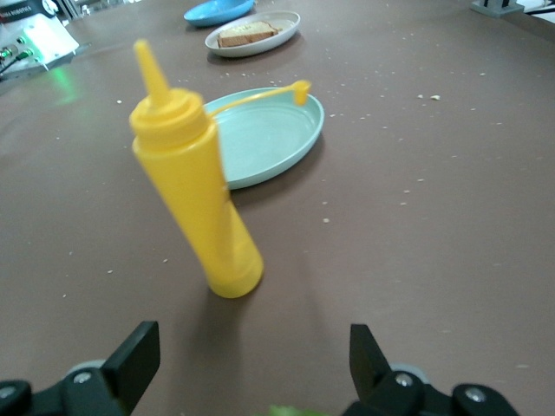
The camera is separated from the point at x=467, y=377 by 19cm.
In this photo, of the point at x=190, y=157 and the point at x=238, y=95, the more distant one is the point at x=238, y=95.
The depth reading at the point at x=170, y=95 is 17cm.
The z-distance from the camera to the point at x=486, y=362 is 19cm.
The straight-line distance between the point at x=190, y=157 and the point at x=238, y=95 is 32cm.
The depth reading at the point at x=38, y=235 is 37cm.
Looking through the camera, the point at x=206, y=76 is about 61cm away.
